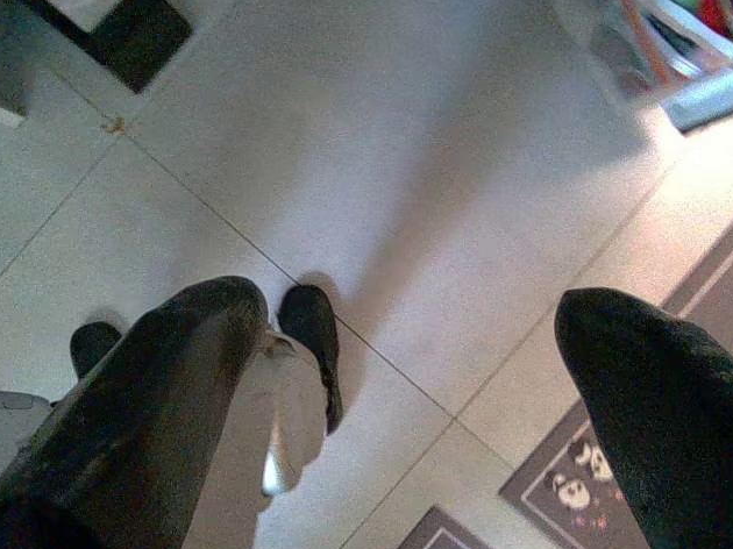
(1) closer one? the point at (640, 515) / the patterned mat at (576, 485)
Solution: the point at (640, 515)
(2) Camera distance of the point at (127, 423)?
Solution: 0.058 metres
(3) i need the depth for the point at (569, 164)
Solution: 0.622 metres
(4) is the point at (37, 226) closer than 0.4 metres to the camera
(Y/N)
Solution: N
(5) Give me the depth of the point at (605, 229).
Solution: 0.623 metres
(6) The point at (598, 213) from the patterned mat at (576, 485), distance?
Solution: 0.374 metres
